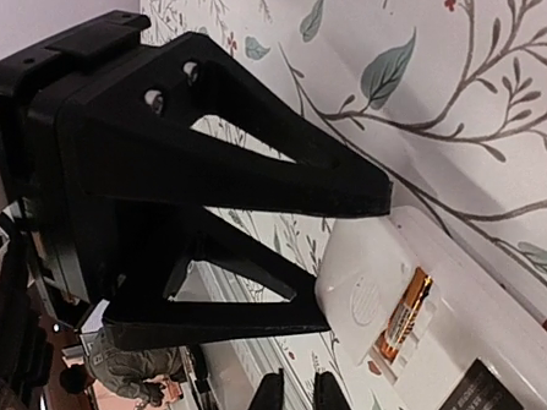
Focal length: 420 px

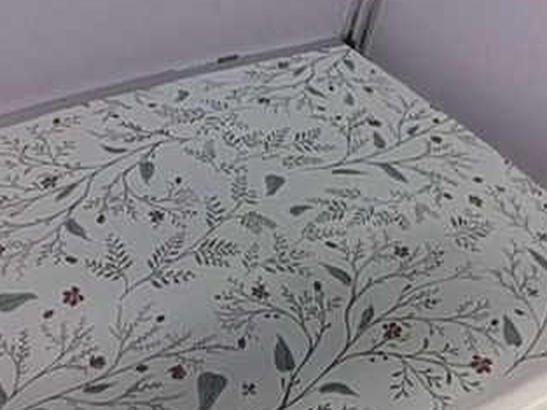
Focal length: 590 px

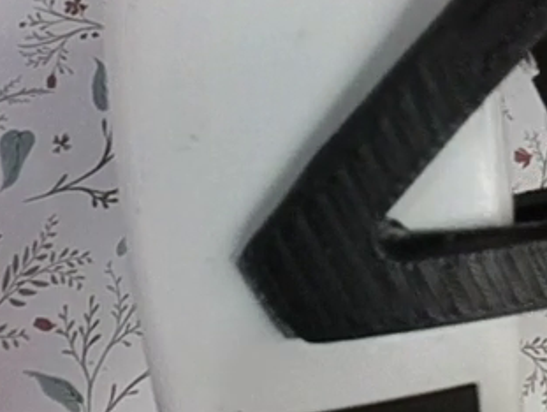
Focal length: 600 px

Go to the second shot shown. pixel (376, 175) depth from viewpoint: 0.593 m
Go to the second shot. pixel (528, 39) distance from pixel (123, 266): 0.528 m
